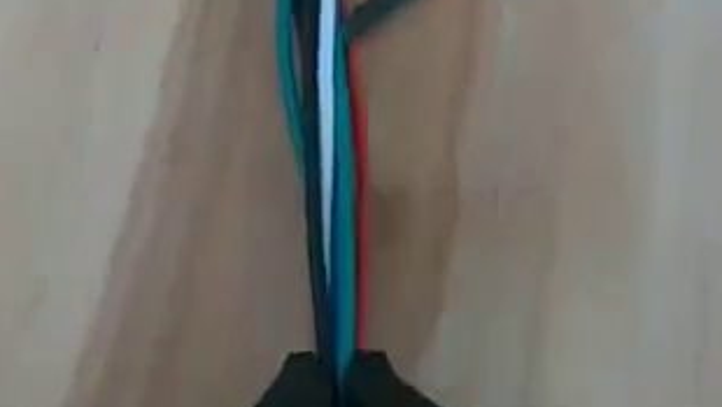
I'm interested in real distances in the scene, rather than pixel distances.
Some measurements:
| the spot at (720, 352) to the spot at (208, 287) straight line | 8 cm. |
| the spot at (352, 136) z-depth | 12 cm. |
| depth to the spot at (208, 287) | 11 cm. |
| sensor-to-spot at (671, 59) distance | 13 cm. |
